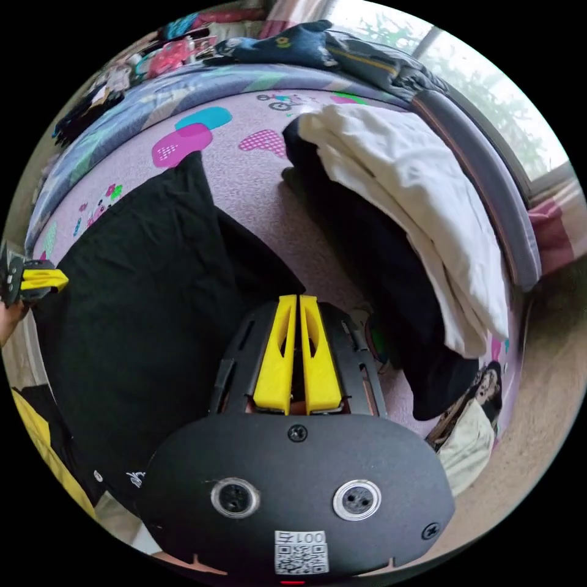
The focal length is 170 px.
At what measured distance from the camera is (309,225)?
0.774ft

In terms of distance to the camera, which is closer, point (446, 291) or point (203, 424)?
point (203, 424)

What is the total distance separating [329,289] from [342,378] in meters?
0.173

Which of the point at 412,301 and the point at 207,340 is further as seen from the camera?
the point at 207,340

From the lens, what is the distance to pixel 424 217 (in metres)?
0.116

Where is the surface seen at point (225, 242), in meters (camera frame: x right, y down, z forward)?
(-0.088, -0.071, 0.200)

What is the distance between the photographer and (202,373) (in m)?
0.183

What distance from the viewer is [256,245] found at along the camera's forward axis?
0.204 m

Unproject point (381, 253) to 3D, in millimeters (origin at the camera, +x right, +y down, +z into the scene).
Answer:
(76, -40, 138)

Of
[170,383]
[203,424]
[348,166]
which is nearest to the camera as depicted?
[203,424]

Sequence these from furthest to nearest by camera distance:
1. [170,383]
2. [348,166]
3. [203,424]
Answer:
[170,383]
[348,166]
[203,424]

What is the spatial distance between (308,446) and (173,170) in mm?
374

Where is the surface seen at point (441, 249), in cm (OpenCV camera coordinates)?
(13.5, -4.5, 12.0)

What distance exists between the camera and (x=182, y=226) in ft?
0.627

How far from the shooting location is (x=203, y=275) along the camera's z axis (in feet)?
0.618

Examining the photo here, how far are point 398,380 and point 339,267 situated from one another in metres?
0.211

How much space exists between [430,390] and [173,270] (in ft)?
1.113

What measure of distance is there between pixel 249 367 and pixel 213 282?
0.491 ft

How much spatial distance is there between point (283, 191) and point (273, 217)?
0.173ft

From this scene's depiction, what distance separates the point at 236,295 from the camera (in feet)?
0.637

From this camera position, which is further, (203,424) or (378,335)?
(378,335)

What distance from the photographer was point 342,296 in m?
0.233

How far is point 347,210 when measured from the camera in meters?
0.142
